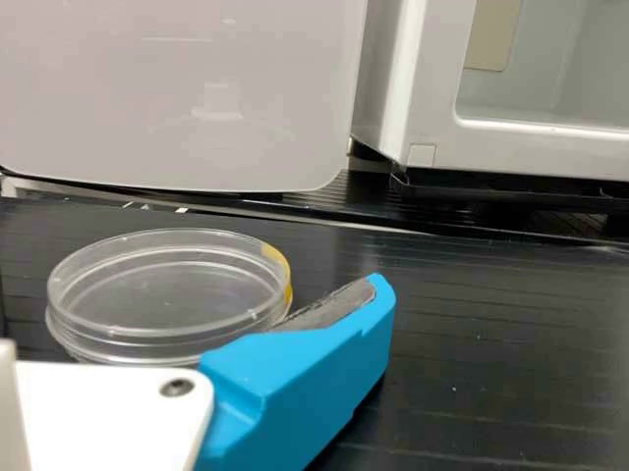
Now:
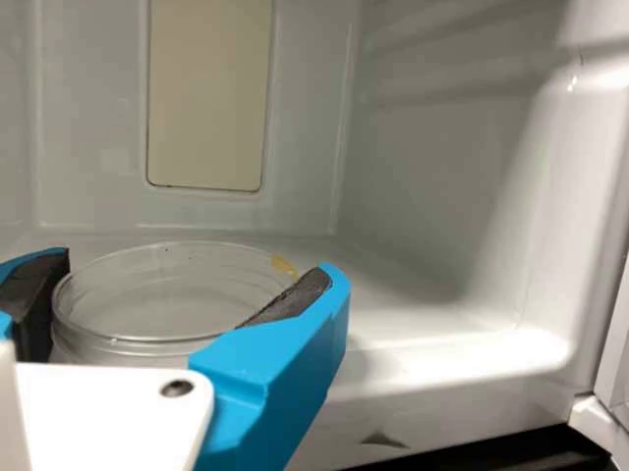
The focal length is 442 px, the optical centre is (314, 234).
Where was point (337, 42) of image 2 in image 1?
out of view
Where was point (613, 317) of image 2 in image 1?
out of view
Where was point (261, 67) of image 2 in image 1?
out of view
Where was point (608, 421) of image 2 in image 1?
out of view
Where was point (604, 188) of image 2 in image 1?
out of view
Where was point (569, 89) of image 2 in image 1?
out of view
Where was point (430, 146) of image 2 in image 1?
out of view
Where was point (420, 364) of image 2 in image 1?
out of view
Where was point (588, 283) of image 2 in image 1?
out of view
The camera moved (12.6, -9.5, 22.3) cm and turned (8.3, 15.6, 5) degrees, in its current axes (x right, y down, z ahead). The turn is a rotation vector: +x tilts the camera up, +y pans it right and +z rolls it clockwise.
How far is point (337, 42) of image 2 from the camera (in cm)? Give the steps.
In image 1: out of view, so can't triangulate
Depth by eye ≈ 41.2 cm
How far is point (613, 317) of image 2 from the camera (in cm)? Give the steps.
In image 1: out of view, so can't triangulate
Depth by eye ≈ 20.0 cm
